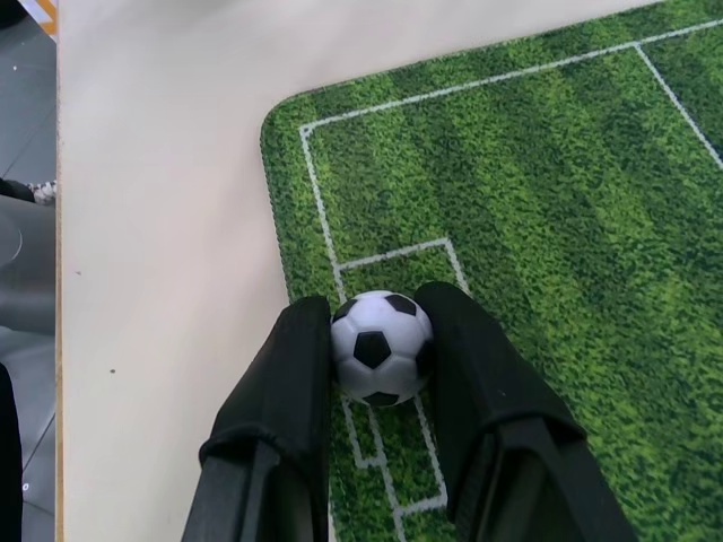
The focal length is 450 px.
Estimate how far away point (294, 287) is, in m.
0.11
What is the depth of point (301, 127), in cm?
13.5
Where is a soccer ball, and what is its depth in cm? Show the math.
Position in the image: (382, 347)
Endpoints: (379, 291), (385, 406)
Span in pixels = sqrt((385 - 379)^2 + (406 - 291)^2) = 115 px
Real span: about 2.2 cm
Distance from the camera = focal length * real span / span in pixels = 450 * 2.2 / 115 = 8.6 cm
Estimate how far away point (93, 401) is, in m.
0.11
